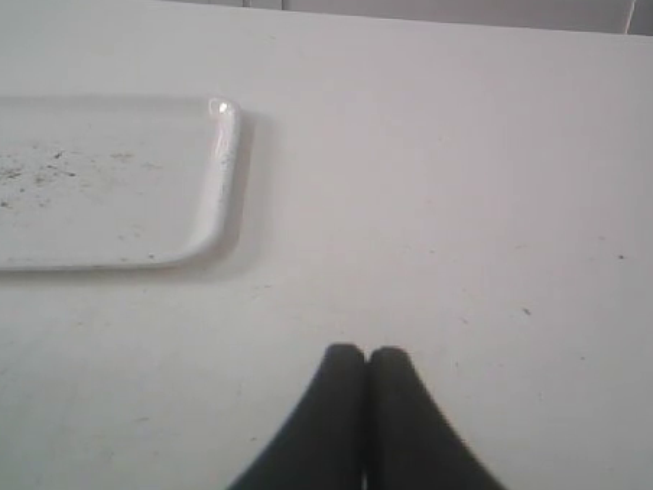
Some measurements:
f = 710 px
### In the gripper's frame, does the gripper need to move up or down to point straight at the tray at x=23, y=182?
In the gripper's frame, pointing straight at the tray at x=23, y=182 requires the gripper to move down.

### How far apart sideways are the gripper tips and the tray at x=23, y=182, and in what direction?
The left/right displacement of the tray relative to the tool tip is 20.9 cm left.

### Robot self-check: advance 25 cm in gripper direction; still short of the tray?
Yes

